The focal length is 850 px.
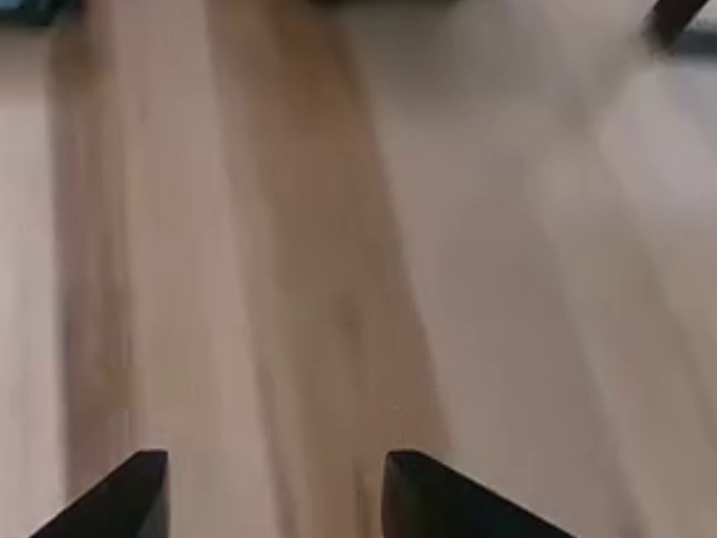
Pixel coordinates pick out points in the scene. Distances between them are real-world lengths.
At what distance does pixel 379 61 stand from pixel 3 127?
0.109m

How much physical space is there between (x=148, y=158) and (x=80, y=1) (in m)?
0.046

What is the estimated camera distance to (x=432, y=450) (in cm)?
19.7

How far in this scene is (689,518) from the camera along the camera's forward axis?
21.2 cm

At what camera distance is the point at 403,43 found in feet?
0.864

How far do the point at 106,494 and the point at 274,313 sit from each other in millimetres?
116

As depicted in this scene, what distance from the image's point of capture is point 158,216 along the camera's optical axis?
0.203 meters

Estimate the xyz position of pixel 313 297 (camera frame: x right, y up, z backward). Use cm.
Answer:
(-1.1, -0.7, -20.7)

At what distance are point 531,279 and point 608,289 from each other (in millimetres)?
22

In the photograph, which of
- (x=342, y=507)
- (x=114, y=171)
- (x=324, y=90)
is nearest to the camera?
(x=342, y=507)

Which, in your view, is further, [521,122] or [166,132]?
[521,122]

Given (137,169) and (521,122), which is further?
(521,122)

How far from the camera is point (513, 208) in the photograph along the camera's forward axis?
244 millimetres

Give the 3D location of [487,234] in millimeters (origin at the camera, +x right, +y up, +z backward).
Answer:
(33, 9, -236)

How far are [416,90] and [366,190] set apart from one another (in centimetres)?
4.2

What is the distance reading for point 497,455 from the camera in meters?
0.203

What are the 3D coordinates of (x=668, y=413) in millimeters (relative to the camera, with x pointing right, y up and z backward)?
(76, -37, -227)

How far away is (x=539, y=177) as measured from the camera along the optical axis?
0.834ft

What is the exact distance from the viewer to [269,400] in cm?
18.9

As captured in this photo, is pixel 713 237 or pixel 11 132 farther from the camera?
pixel 713 237

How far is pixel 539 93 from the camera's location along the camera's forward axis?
0.895 feet

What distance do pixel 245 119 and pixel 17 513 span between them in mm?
118

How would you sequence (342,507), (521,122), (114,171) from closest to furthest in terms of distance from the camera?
1. (342,507)
2. (114,171)
3. (521,122)
